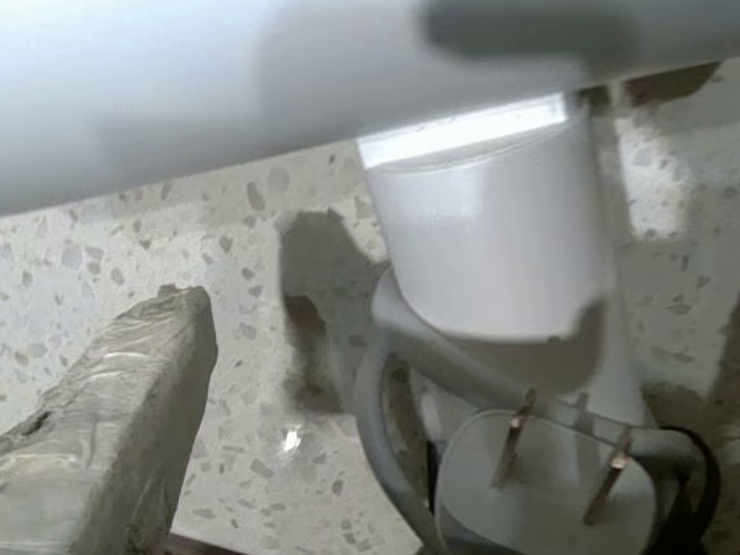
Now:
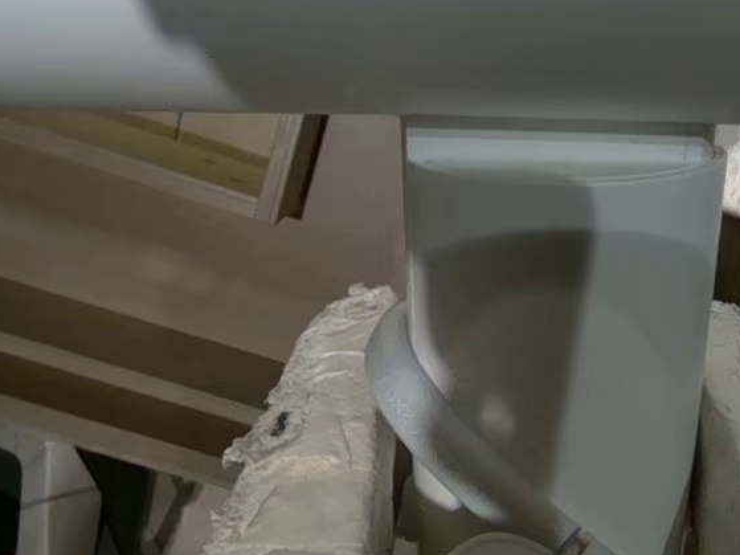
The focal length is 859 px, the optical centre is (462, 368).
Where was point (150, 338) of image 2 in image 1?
hidden
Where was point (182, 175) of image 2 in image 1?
hidden
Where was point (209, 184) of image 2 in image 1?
hidden
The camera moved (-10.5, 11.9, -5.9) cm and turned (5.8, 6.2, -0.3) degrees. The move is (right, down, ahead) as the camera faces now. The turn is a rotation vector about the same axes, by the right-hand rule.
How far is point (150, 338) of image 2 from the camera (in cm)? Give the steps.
In image 1: hidden, so can't triangulate
Depth by eye ~ 82.5 cm
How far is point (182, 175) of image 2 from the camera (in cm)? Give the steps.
In image 1: hidden, so can't triangulate
Depth by eye ~ 68.9 cm
